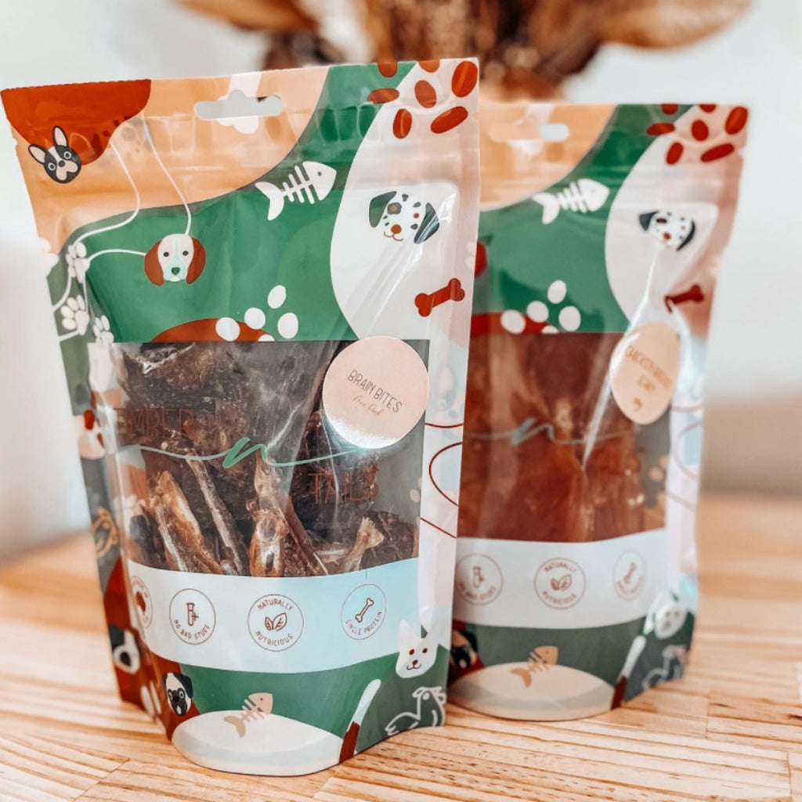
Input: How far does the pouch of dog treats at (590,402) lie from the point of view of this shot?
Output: about 16.9 in
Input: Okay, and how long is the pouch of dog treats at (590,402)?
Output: about 8.7 in
